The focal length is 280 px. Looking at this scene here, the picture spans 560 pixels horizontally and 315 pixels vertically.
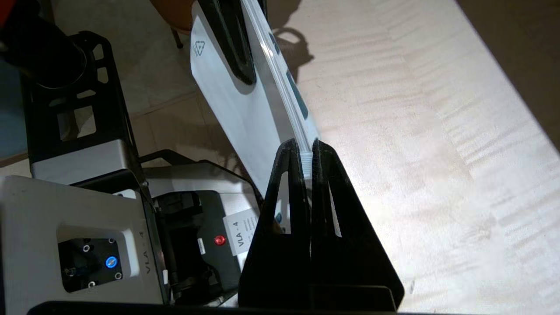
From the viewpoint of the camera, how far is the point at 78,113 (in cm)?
48.7

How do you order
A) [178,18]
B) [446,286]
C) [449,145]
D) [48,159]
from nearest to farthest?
1. [446,286]
2. [449,145]
3. [48,159]
4. [178,18]

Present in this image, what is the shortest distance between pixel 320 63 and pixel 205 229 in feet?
1.981

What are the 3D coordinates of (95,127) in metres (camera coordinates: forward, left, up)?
(0.478, 0.321, 0.050)

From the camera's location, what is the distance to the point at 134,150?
18.88 inches

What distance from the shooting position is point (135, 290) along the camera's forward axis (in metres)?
0.347

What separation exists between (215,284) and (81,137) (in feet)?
1.601

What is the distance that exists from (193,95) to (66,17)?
0.783 metres

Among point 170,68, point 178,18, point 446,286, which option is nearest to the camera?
point 446,286

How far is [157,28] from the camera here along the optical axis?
49.90 inches

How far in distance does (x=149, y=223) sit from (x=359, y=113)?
0.368 m

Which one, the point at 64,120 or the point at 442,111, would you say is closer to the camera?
the point at 442,111

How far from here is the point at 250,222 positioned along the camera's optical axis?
2.454 ft

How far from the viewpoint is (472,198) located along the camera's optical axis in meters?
0.238

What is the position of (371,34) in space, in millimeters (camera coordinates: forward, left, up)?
(283, -90, 123)

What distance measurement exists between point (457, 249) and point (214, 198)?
2.086 feet

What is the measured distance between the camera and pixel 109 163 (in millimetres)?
440

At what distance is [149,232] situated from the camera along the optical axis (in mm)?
437

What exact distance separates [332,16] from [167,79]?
1.066 m

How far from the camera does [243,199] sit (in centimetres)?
76.4

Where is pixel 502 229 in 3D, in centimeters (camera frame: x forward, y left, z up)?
(23.0, -18.3, -6.0)

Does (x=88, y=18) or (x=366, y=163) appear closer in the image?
(x=366, y=163)

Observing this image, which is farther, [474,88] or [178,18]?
[178,18]
